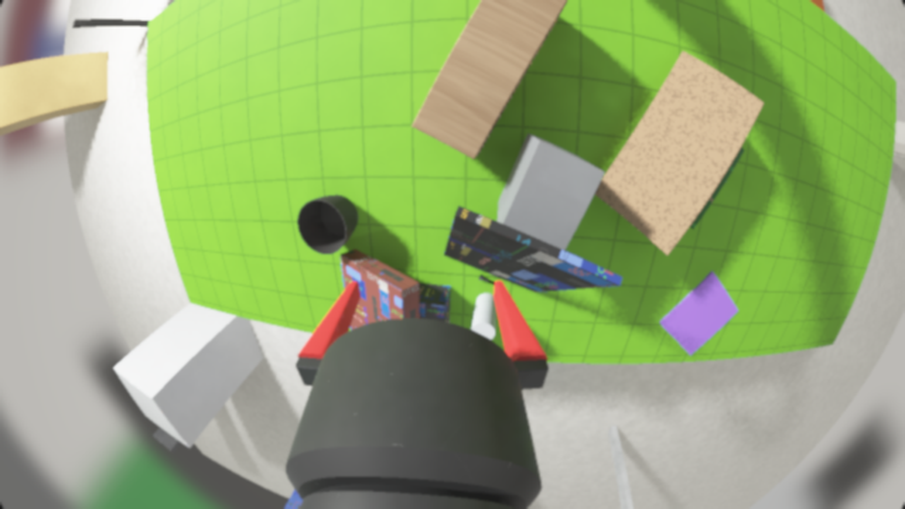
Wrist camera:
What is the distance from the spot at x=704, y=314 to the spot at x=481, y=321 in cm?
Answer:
29.7
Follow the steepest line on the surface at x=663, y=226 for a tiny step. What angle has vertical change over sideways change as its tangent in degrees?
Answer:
35
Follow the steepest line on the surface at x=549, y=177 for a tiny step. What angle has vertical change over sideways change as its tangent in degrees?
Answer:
0
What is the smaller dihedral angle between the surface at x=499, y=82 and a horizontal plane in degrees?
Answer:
0
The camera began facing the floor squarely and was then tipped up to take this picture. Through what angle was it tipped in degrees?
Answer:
26
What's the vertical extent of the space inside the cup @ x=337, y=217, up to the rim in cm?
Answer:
3.9
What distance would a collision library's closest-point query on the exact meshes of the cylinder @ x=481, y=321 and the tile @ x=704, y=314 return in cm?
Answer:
21.1
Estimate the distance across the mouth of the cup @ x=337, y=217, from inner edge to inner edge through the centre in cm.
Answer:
5.8
